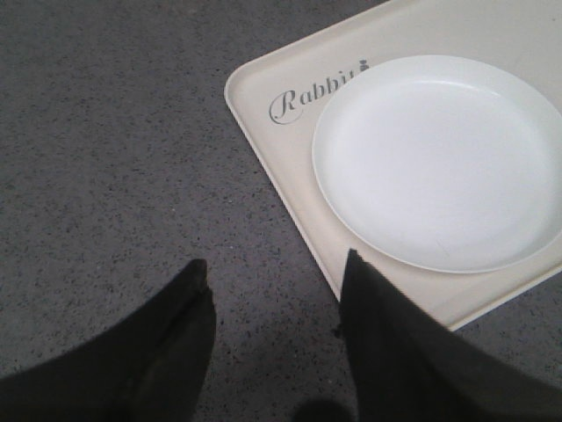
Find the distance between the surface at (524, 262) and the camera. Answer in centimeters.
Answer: approx. 28.4cm
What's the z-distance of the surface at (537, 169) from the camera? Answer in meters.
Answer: approx. 0.315m
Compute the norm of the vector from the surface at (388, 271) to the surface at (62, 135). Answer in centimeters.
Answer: approx. 29.6cm
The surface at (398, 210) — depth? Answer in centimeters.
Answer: approx. 31.1cm
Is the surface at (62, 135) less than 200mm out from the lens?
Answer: no
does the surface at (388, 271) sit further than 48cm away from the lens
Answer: no
